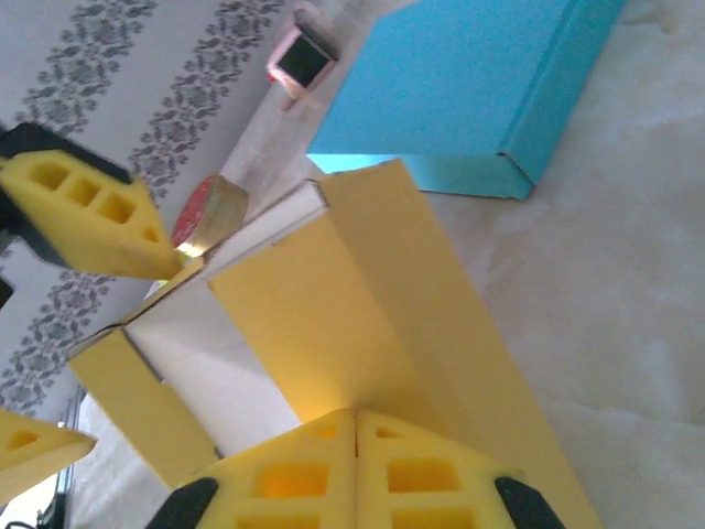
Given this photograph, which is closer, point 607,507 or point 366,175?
point 366,175

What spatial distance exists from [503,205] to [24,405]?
77.8cm

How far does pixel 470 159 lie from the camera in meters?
0.204

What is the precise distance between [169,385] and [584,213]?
0.179 metres

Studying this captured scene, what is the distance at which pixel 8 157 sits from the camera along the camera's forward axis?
141 mm

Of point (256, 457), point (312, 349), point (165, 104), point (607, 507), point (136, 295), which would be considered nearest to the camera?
point (256, 457)

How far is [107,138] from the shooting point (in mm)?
594

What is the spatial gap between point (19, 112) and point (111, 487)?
1.537ft

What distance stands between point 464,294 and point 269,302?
0.167 ft

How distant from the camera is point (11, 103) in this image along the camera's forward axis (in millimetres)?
537

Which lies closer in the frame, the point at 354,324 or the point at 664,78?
the point at 354,324

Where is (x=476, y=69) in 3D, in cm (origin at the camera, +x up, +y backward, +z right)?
(10.5, -22.6, 6.5)

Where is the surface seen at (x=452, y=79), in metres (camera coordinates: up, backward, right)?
(0.105, -0.238, 0.055)

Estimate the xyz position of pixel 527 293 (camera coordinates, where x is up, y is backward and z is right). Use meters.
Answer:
(-0.010, -0.185, 0.074)

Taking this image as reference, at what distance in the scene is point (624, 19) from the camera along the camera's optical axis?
0.681 ft

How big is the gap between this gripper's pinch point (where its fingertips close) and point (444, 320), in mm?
33

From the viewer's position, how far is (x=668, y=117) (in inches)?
6.74

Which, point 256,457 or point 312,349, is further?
point 312,349

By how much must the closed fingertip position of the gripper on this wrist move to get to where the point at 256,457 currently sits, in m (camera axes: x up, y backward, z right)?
(0.005, 0.023, -0.016)

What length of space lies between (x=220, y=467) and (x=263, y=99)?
26.67 inches

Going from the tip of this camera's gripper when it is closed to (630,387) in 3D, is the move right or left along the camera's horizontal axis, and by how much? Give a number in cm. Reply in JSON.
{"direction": "right", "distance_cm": 9.2}

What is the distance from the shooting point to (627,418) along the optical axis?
13.9 cm

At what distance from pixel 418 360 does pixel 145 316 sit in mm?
106

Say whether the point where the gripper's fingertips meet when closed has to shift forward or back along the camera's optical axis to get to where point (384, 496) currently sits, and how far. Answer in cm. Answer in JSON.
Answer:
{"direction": "back", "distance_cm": 3.3}

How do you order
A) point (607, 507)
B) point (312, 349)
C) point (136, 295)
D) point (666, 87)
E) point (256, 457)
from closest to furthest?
point (256, 457)
point (312, 349)
point (607, 507)
point (666, 87)
point (136, 295)

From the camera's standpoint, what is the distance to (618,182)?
0.175 m

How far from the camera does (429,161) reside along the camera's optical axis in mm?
231
